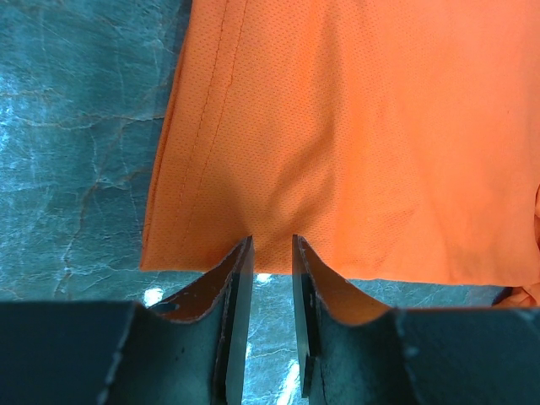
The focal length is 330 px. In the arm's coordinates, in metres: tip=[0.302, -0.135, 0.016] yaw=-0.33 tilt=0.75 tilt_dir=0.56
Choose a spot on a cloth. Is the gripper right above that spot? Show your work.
Cloth: pixel (368, 128)
Where the gripper would land: (264, 240)
Gap right in the picture ≈ 0.059 m
Gap up in the picture ≈ 0.048 m
Picture right, in the arm's axes = (cos(yaw), sin(yaw)) = (cos(-0.33), sin(-0.33)) = (0.946, -0.324)
Picture up, in the arm's axes = (-sin(yaw), cos(yaw)) = (0.324, 0.946)
Move = gap right × picture right + gap up × picture up = 0.059 × (0.946, -0.324) + 0.048 × (0.324, 0.946) = (0.071, 0.026) m
New position = tip + move = (0.302, -0.135) + (0.071, 0.026) = (0.373, -0.109) m
Length of the move = √(0.071² + 0.026²) = 0.076 m
Lined up (within 0.02 m)? 0.076 ≥ 0.02, so no
